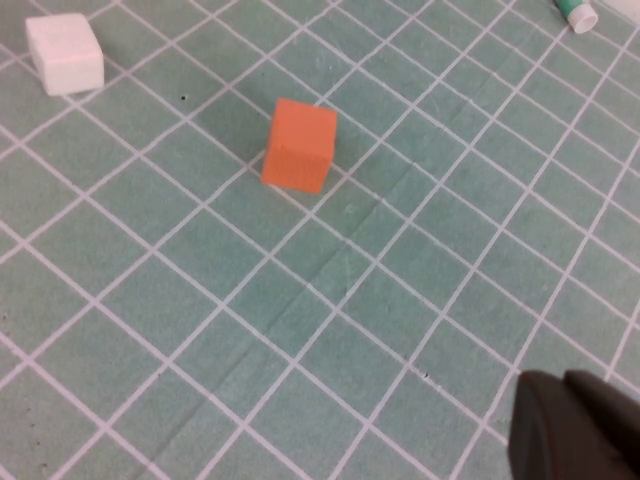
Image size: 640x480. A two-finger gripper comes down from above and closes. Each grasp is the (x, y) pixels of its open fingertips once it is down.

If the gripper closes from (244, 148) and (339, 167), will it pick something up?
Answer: Yes

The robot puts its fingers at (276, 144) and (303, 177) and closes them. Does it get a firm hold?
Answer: No

